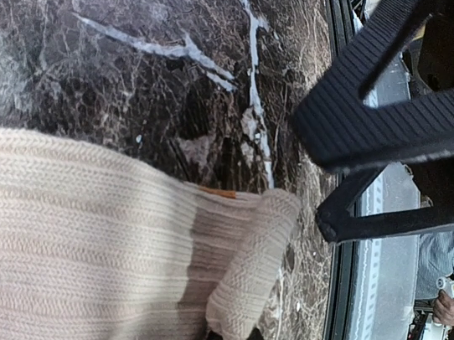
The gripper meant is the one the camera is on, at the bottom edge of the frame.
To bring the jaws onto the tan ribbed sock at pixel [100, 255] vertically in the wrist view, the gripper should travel 4.4 cm up.
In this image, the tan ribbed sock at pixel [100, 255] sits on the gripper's left.
